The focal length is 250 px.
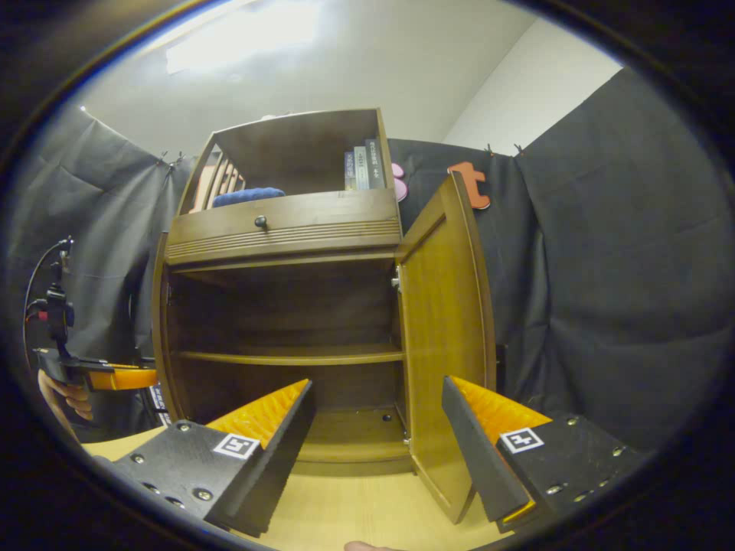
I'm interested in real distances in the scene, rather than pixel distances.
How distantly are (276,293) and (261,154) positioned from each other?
1.985 feet

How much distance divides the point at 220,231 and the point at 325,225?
240 millimetres

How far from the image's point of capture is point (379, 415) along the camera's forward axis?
2.190ft

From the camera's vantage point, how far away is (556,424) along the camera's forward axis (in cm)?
5.8

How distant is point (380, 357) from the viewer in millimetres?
446

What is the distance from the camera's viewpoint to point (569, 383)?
640 mm

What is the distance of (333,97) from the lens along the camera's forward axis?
1759 mm

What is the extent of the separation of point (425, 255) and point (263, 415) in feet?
0.870

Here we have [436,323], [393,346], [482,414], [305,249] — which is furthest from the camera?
[393,346]

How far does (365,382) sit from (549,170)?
1303mm

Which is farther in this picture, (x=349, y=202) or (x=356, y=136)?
(x=356, y=136)

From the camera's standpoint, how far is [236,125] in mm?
623

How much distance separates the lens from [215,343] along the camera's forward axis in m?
0.613

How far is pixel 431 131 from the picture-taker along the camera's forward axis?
2.300 m

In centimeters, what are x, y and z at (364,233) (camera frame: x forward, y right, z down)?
(47.6, -0.5, -9.5)

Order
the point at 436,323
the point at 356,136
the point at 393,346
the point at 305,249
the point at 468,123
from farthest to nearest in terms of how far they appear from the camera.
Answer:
the point at 468,123 → the point at 356,136 → the point at 393,346 → the point at 305,249 → the point at 436,323

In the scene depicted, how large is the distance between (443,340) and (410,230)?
18.4 centimetres

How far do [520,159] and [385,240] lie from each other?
1.179m

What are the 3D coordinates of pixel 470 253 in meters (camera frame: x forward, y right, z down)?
(0.179, 0.080, -0.020)

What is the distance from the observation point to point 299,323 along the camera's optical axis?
2.559ft

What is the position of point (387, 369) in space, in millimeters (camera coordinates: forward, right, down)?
(769, 64, 358)

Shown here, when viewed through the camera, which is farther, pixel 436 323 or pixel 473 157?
pixel 473 157

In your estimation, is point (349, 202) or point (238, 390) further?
point (238, 390)
